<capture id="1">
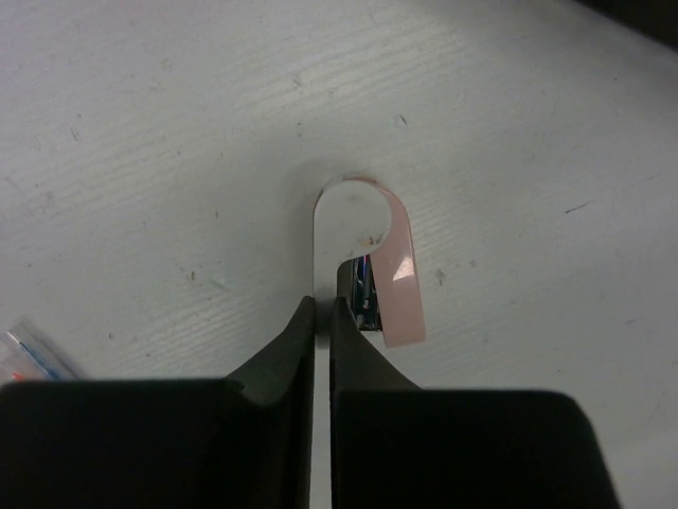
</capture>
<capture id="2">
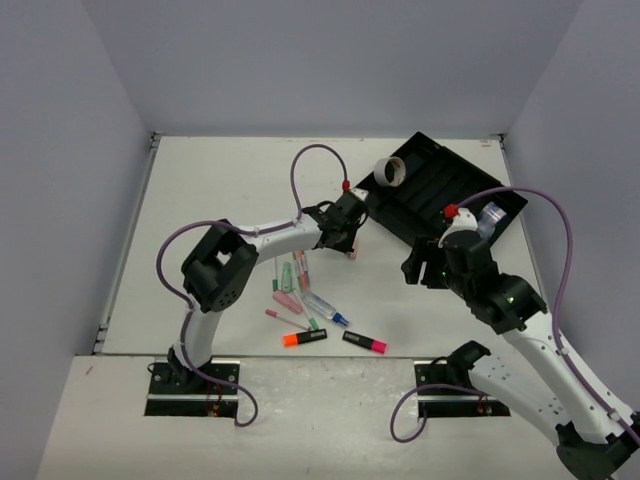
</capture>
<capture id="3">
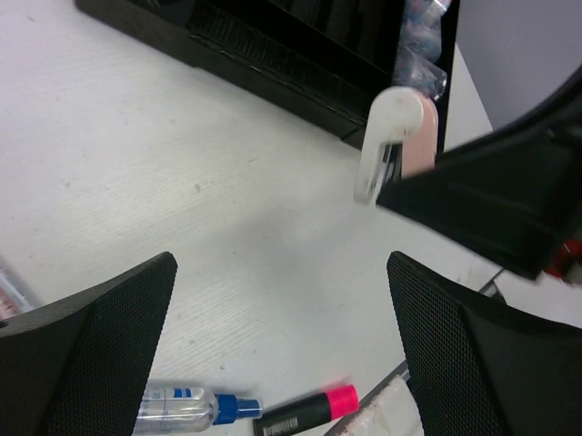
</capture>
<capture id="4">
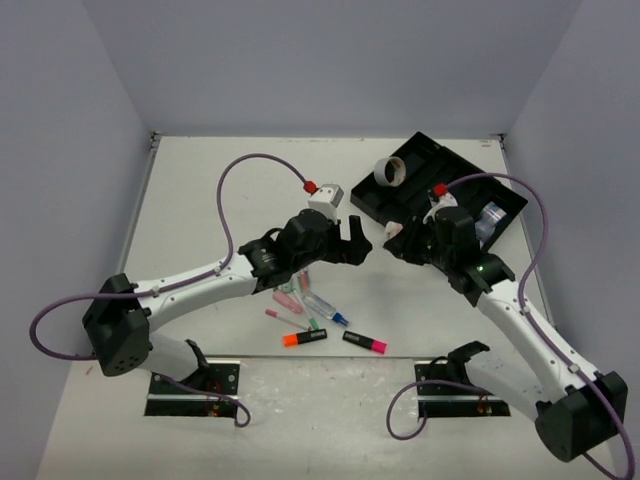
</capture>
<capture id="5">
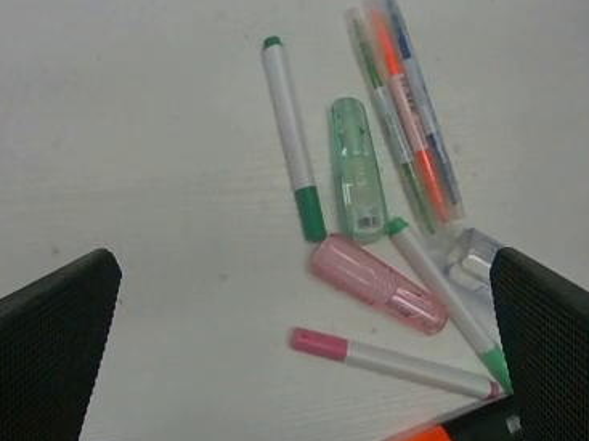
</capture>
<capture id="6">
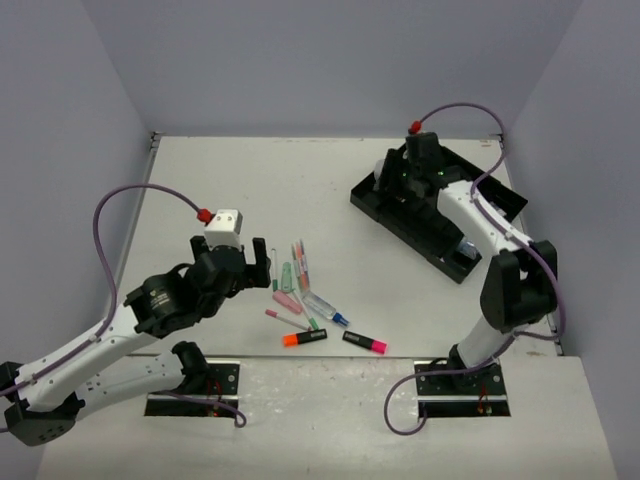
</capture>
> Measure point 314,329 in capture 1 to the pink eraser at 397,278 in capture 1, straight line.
The estimated distance from the pink eraser at 397,278 in capture 1 to point 314,329 in capture 1 is 1.4 in.
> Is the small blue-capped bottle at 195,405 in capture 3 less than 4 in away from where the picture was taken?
Nope.
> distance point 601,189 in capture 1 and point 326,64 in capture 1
Point 601,189 in capture 1 and point 326,64 in capture 1 sit about 4.7 in from each other.
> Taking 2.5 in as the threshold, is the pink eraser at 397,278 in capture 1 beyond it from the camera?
Yep.
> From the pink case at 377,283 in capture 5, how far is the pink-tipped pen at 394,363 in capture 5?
Measured in 3D, the distance from the pink case at 377,283 in capture 5 to the pink-tipped pen at 394,363 in capture 5 is 1.8 in.
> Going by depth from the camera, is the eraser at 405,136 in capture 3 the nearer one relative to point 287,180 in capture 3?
Yep.
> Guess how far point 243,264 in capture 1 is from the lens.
The distance from the camera to point 243,264 in capture 1 is 6.5 in.
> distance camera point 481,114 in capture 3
The z-distance from the camera to point 481,114 in capture 3 is 21.2 in.
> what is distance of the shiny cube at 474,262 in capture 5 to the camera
Measured from the camera, the shiny cube at 474,262 in capture 5 is 13.7 in away.
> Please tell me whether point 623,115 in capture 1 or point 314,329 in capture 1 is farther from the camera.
Of the two, point 623,115 in capture 1 and point 314,329 in capture 1, the farther is point 623,115 in capture 1.
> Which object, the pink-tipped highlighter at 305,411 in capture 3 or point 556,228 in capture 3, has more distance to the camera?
Of the two, the pink-tipped highlighter at 305,411 in capture 3 and point 556,228 in capture 3, the farther is the pink-tipped highlighter at 305,411 in capture 3.
